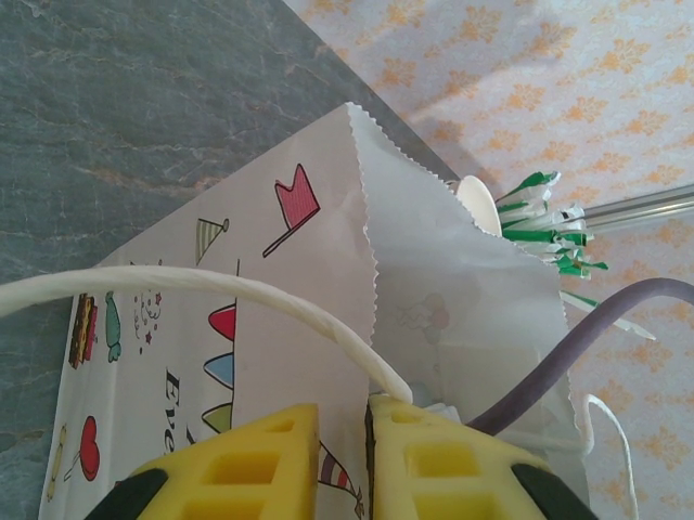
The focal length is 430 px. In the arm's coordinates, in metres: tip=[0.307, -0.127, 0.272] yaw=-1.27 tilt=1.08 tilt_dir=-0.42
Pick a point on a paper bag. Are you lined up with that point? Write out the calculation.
Paper bag: pixel (167, 368)
Spot straight below the gripper: (337, 418)
Offset right in the picture ≈ 0.004 m
Offset up in the picture ≈ 0.013 m
Picture right, in the arm's axes = (cos(yaw), sin(yaw)) = (cos(-1.27), sin(-1.27)) = (0.296, -0.955)
Picture up, in the arm's axes = (-sin(yaw), cos(yaw)) = (0.955, 0.296)
Move = offset right × picture right + offset up × picture up = 0.004 × (0.296, -0.955) + 0.013 × (0.955, 0.296) = (0.014, 0.000) m
New position = tip + move = (0.307, -0.127) + (0.014, 0.000) = (0.321, -0.127) m
Distance to move = √(0.014² + 0.000²) = 0.014 m
Lined up (within 0.02 m)? 0.014 < 0.02, so yes
